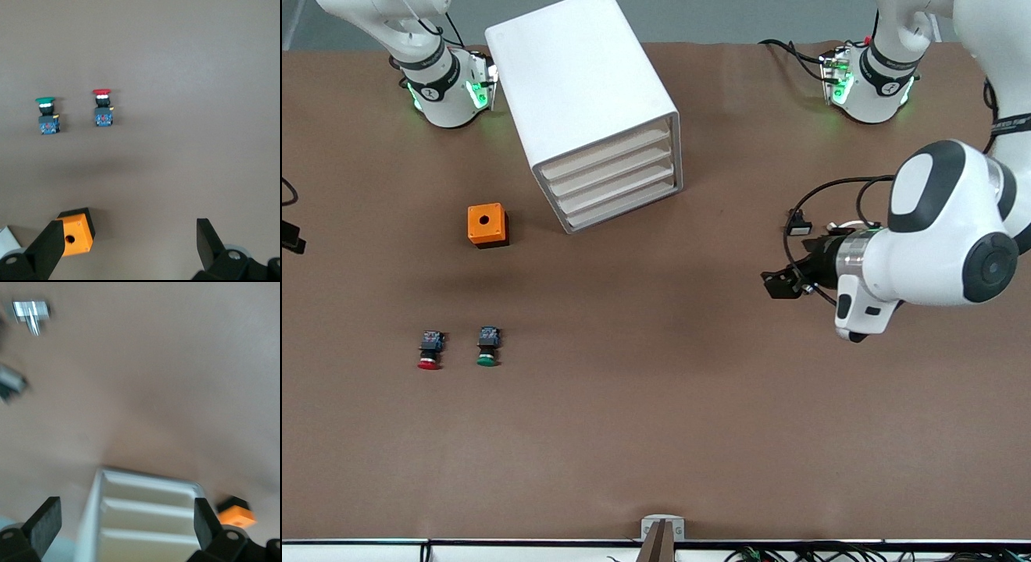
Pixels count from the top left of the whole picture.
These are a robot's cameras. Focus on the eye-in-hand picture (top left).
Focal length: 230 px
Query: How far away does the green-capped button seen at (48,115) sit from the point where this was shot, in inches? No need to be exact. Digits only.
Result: 19
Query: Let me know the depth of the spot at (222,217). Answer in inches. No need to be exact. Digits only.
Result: 22
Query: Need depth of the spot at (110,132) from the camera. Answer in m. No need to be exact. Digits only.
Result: 0.52
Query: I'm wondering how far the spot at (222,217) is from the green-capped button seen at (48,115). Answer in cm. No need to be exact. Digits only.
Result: 48
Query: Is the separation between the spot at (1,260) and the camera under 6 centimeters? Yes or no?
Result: No.
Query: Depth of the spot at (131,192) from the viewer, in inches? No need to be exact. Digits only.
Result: 22
